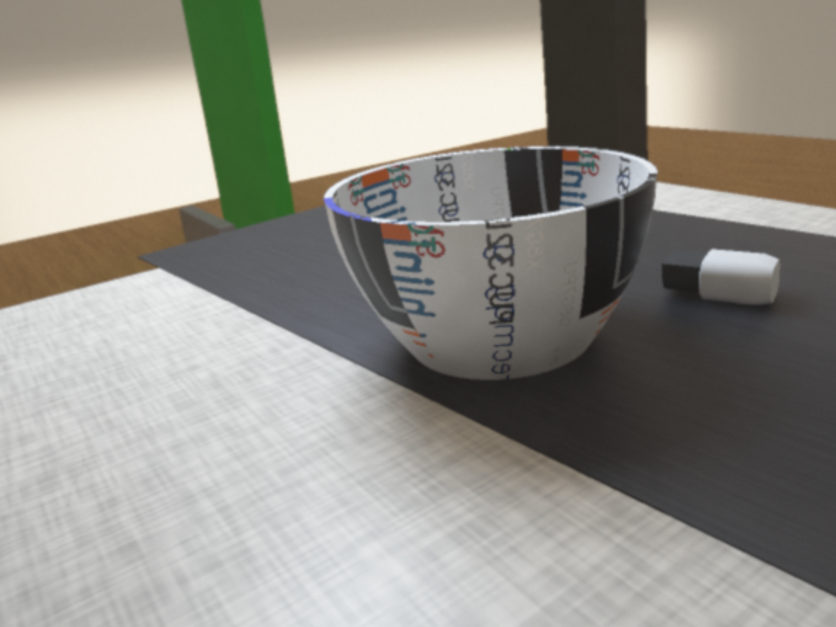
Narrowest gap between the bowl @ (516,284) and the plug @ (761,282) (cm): 2.9 centimetres
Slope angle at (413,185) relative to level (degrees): 81°
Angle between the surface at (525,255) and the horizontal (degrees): 79°
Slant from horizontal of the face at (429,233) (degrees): 86°
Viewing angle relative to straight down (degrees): 68°
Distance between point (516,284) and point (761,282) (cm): 12.8 centimetres
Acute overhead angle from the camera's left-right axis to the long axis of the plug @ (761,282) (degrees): 35°
